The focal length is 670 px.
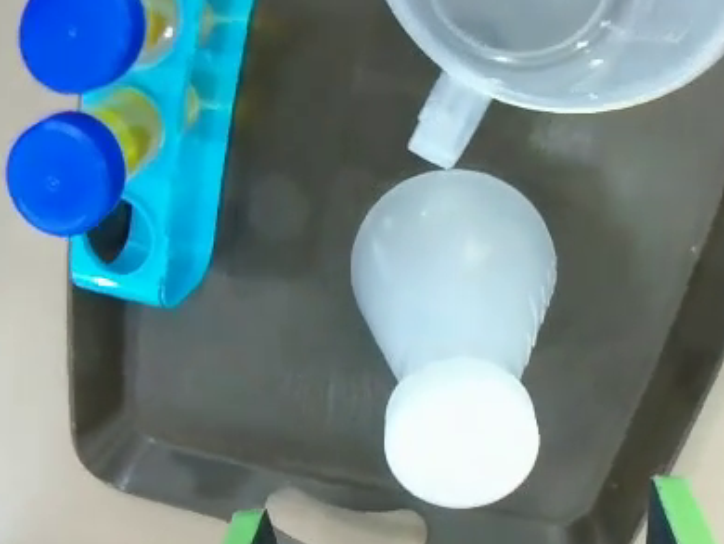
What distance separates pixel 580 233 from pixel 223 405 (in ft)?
0.616

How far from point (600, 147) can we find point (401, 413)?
16.1 cm

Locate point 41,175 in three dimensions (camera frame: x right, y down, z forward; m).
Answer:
(-0.088, -0.028, 0.170)

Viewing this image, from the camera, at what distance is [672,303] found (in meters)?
0.281

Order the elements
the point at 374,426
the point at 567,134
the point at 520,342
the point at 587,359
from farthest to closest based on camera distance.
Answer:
the point at 374,426 → the point at 587,359 → the point at 567,134 → the point at 520,342

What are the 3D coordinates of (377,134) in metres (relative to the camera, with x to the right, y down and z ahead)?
(0.006, -0.056, 0.270)

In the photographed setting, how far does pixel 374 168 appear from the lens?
27.5 centimetres

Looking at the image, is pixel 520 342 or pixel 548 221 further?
pixel 548 221

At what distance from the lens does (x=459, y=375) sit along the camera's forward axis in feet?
0.511

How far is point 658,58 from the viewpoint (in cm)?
15.8

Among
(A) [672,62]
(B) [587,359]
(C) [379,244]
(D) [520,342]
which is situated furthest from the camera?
(B) [587,359]

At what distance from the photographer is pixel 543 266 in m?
0.245

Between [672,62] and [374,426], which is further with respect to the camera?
[374,426]

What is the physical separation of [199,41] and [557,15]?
0.135m

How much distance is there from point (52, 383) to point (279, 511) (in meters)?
0.142

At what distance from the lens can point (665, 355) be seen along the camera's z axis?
0.289 m

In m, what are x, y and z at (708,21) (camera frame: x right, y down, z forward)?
(0.086, -0.065, 0.146)

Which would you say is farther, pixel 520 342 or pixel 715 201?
pixel 715 201

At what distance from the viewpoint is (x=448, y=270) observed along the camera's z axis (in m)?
0.205

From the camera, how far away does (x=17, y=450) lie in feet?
1.176

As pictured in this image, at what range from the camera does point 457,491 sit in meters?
0.158

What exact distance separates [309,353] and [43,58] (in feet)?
0.614

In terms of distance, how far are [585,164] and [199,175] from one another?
0.508 ft
